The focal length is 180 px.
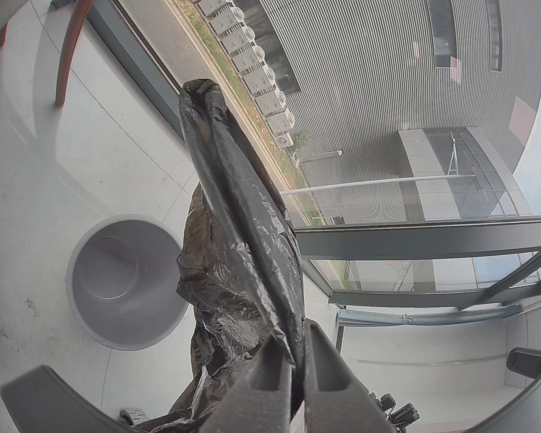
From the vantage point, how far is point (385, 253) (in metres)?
0.768

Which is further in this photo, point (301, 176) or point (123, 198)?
point (301, 176)

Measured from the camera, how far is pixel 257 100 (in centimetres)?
51.6

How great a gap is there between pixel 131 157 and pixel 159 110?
190 millimetres

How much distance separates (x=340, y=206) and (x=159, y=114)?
86.2 centimetres

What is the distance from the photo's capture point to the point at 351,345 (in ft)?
8.187

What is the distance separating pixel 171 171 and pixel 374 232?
36.69 inches

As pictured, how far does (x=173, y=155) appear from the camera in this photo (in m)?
0.580

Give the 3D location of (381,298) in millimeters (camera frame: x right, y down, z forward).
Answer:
(1331, 982, 1857)

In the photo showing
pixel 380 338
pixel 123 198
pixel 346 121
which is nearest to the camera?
pixel 123 198

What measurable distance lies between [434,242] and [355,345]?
9.198 ft

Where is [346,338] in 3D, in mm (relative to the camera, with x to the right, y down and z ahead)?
(1255, 2078, 2602)

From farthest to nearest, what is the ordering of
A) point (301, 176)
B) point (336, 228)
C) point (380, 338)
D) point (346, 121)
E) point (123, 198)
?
point (380, 338) → point (336, 228) → point (301, 176) → point (346, 121) → point (123, 198)

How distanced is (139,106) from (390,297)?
8.617 feet

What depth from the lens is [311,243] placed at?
3.289 ft

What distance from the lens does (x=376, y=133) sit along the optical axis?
1.926 feet

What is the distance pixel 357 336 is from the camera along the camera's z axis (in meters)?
2.524

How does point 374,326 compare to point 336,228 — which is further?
point 374,326

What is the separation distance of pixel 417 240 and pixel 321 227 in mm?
513

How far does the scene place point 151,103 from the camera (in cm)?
49.7

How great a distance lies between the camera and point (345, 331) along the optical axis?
2.658 meters

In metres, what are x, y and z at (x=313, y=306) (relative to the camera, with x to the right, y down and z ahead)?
(0.408, 0.884, 1.657)
